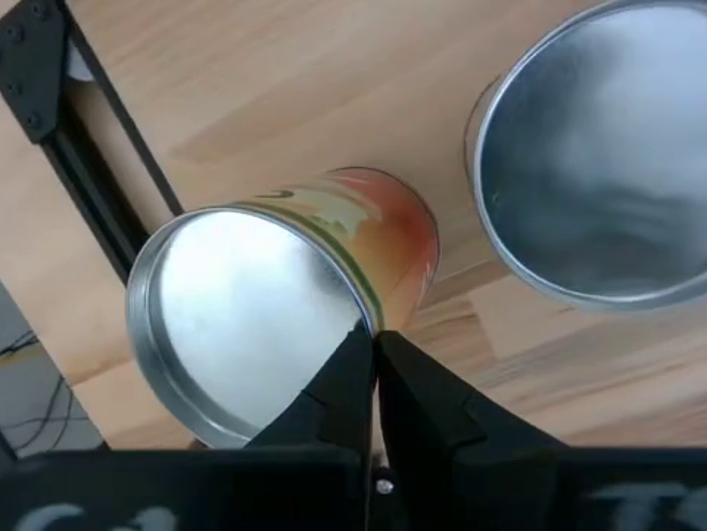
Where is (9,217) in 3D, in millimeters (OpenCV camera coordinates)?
(-230, -32, 304)

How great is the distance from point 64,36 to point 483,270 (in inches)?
10.04

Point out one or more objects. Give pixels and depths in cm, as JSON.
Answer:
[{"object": "can", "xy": [245, 319], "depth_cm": 13.0}]

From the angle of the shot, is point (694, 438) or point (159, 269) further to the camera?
point (694, 438)

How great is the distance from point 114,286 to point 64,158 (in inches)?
3.32

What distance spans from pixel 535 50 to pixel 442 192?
0.365ft

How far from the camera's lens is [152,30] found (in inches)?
8.43

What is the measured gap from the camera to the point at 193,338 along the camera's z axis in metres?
0.133

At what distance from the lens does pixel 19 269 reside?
0.315 meters

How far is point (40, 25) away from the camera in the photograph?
0.242m

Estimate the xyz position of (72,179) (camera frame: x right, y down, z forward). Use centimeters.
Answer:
(-16.3, -5.0, 26.7)

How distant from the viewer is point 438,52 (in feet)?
0.648

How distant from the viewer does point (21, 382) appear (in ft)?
3.560

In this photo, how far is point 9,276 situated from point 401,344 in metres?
0.333

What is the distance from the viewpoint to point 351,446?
5.8cm

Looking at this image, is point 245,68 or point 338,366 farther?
point 245,68

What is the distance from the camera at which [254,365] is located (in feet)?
0.436
